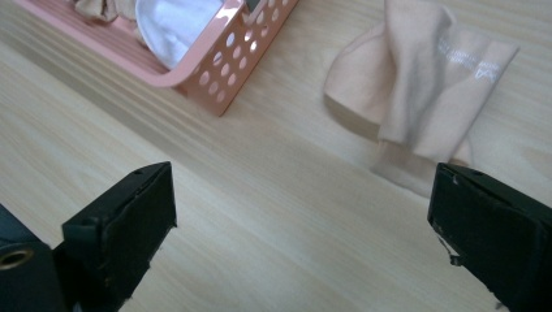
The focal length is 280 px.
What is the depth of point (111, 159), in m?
0.24
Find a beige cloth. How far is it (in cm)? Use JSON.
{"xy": [414, 74], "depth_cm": 17.9}
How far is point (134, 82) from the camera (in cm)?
25.3
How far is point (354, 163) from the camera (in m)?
0.20
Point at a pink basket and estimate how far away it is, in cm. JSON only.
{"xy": [210, 74], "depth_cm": 18.1}
